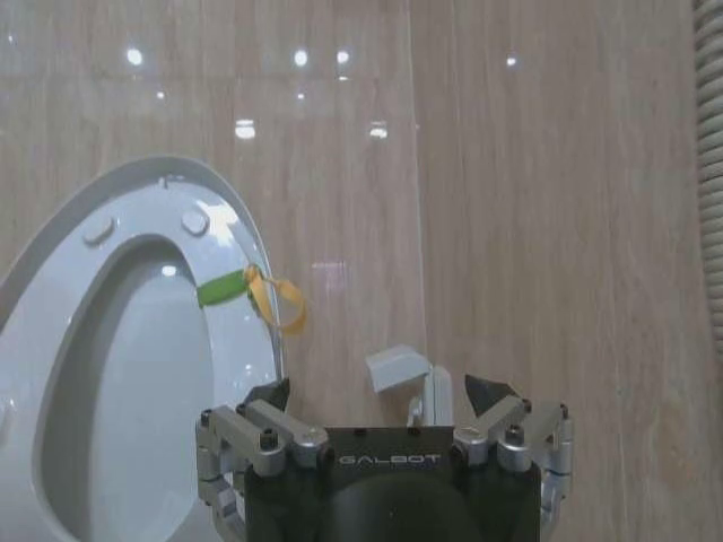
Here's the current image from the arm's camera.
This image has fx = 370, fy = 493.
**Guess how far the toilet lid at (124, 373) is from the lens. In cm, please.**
49.7cm

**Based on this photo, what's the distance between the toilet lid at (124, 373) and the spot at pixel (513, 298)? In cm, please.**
53.0cm

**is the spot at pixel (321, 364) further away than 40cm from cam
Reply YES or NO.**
YES

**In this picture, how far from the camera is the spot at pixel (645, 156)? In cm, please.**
28.4cm

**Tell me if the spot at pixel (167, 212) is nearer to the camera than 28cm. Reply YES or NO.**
NO

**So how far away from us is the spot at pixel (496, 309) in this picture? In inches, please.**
20.8in

